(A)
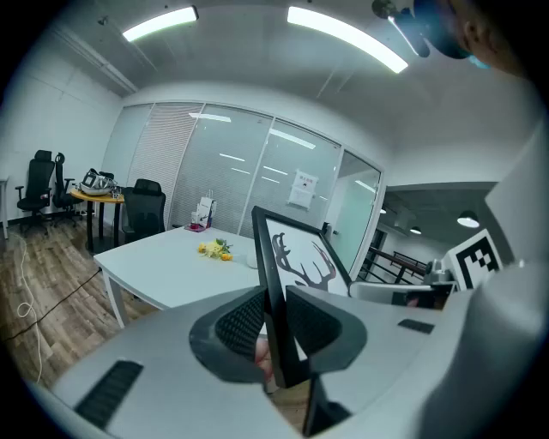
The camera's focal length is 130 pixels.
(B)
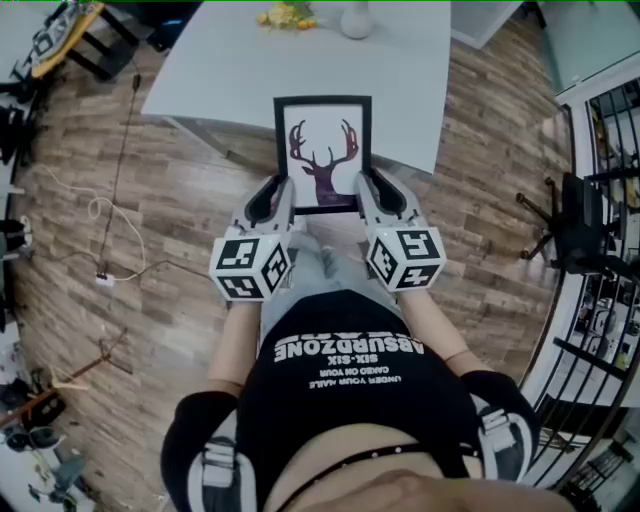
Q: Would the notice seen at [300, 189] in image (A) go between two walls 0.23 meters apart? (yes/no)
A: no
